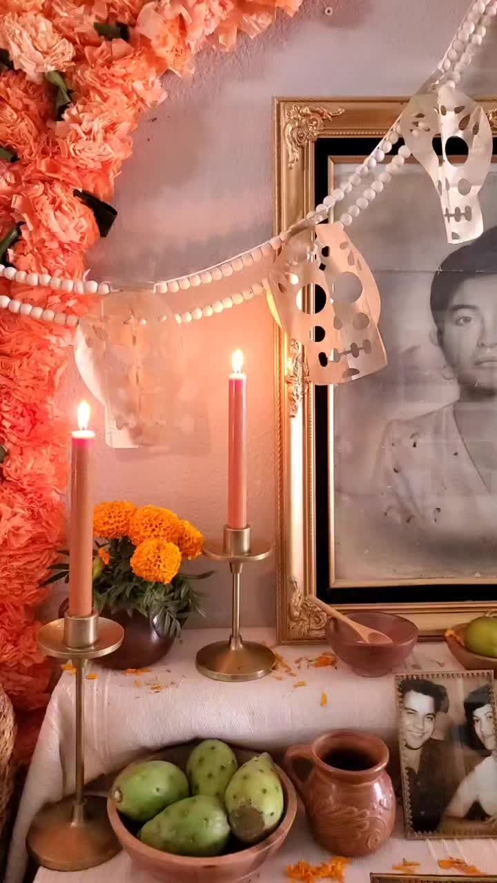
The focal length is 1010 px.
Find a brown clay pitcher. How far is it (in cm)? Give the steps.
Pixel: (345, 790)
Edge pixels: (324, 734), (368, 854)
Apparent size = √((368 − 324)² + (854 − 734)²) = 128 px
Actual size ≈ 12.8 cm
Distance = focal length × actual size ÷ apparent size = 1010 × 12.8 ÷ 128 = 101.0 cm
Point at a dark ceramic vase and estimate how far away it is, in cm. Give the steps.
Pixel: (134, 641)
Edge pixels: (62, 604), (163, 656)
Apparent size = √((163 − 62)² + (656 − 604)²) = 114 px
Actual size ≈ 12.7 cm
Distance = focal length × actual size ÷ apparent size = 1010 × 12.7 ÷ 114 = 112.5 cm
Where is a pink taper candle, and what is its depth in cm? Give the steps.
Pixel: (81, 519)
Edge pixels: (79, 615), (83, 402)
Apparent size = √((83 − 79)² + (615 − 402)²) = 213 px
Actual size ≈ 21.3 cm
Distance = focal length × actual size ÷ apparent size = 1010 × 21.3 ÷ 213 = 101.0 cm
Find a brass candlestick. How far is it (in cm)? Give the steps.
Pixel: (77, 812)
Edge pixels: (70, 869), (82, 617)
Apparent size = √((82 − 70)² + (869 − 617)²) = 252 px
Actual size ≈ 25.7 cm
Distance = focal length × actual size ÷ apparent size = 1010 × 25.7 ÷ 252 = 103.0 cm
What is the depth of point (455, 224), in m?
1.07
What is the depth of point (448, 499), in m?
1.23
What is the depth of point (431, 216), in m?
1.21
